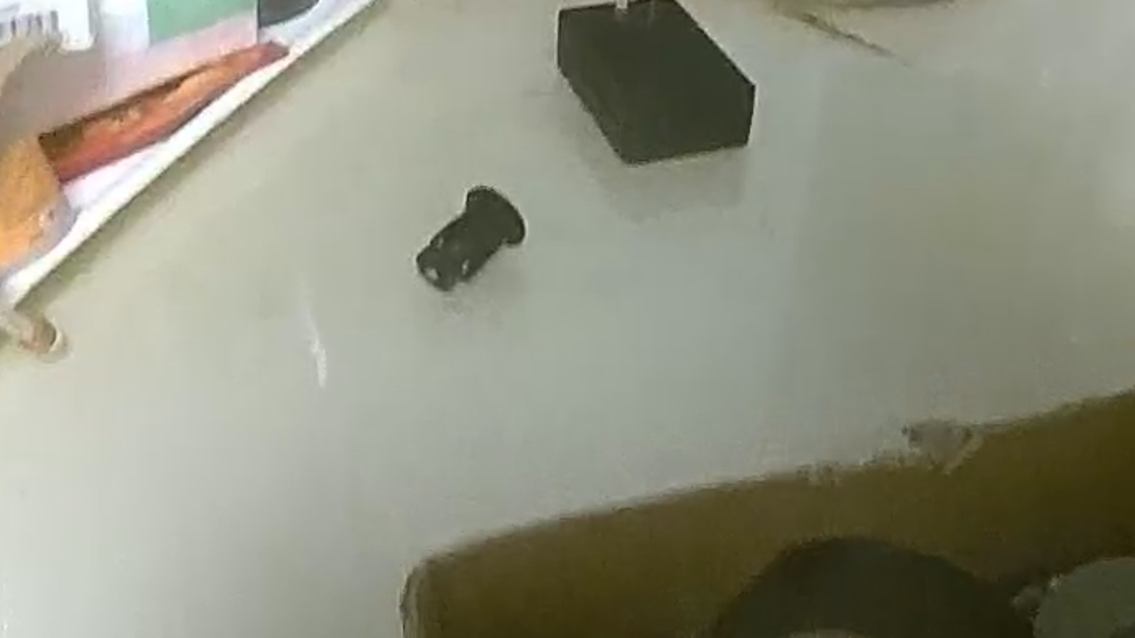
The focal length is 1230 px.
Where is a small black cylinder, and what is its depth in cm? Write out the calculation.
Position in the image: (467, 239)
Opposite edges: (429, 283), (511, 201)
Size in pixels = √((511 - 429)² + (283 - 201)²) = 116 px
Physical size ≈ 4.0 cm
Distance = focal length × physical size / size in pixels = 1230 × 4.0 / 116 = 42.4 cm
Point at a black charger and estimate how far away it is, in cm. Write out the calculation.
Position in the image: (657, 78)
Opposite edges: (573, 92), (736, 64)
Size in pixels = √((736 - 573)² + (92 - 64)²) = 165 px
Physical size ≈ 6.6 cm
Distance = focal length × physical size / size in pixels = 1230 × 6.6 / 165 = 49.2 cm
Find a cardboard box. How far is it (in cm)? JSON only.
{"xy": [999, 502], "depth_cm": 28.2}
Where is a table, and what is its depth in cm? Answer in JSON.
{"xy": [917, 239], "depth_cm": 43.6}
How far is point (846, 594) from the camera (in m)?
0.245
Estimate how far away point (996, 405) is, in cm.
37.9
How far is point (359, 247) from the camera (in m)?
0.426
